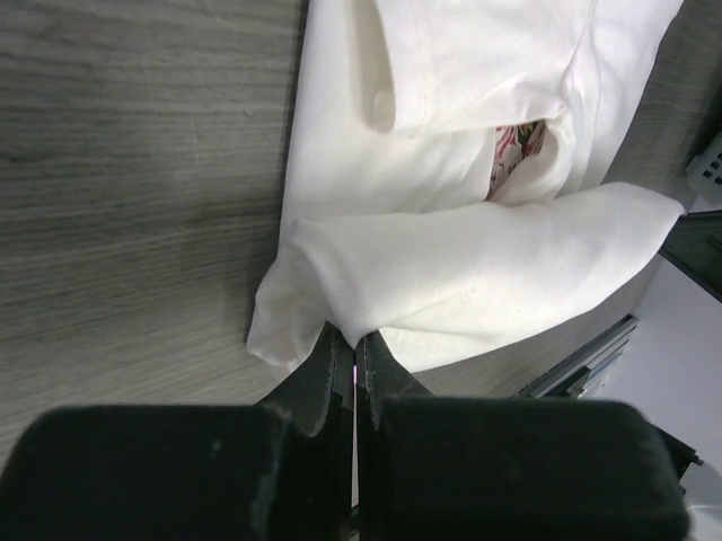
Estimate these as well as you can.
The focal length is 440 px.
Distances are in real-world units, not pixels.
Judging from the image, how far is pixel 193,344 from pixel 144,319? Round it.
2 centimeters.

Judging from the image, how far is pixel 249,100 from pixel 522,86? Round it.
12 centimeters.

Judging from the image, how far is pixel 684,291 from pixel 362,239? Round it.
76 centimeters.

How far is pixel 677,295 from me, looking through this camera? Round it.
71 centimeters.

